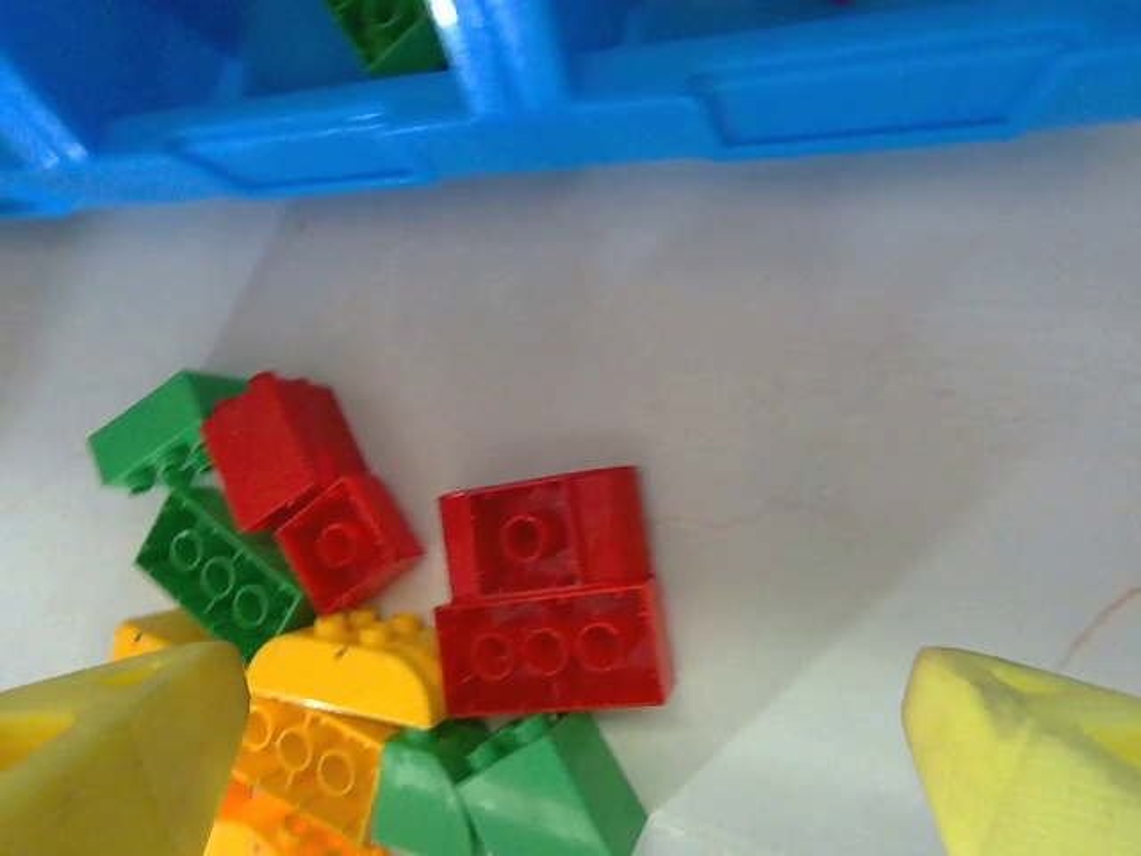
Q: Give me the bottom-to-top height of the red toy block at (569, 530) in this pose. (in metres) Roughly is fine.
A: Its top is 0.02 m up.
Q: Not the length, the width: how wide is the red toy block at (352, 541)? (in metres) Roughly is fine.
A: Somewhere near 0.04 m.
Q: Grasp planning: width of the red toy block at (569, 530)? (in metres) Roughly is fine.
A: Approximately 0.03 m.
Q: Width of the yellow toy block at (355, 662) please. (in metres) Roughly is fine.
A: I'd put it at 0.03 m.
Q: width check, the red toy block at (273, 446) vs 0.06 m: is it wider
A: no
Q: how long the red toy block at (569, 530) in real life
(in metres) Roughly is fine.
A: That's around 0.06 m.
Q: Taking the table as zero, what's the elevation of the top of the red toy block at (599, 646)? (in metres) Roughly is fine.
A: Its top is 0.02 m up.
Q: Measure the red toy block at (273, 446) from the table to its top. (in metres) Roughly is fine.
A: Its top is 0.03 m up.
